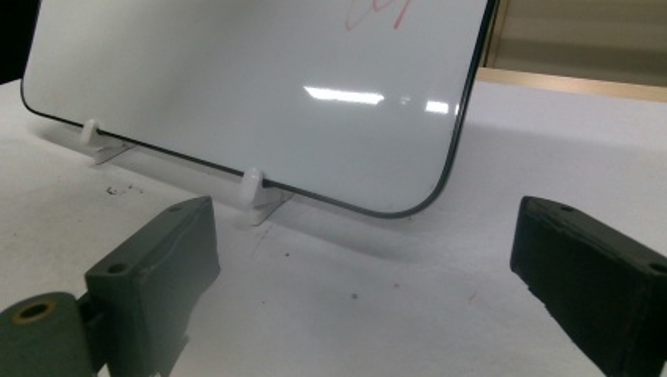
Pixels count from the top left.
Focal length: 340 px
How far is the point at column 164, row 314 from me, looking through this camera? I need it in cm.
6.9 centimetres

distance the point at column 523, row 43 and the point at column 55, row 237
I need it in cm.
150.1 centimetres

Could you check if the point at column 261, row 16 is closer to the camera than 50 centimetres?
yep

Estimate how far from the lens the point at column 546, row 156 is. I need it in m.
0.251 metres

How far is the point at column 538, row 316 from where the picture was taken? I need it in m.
0.154 metres

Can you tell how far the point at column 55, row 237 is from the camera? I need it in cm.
21.6 centimetres

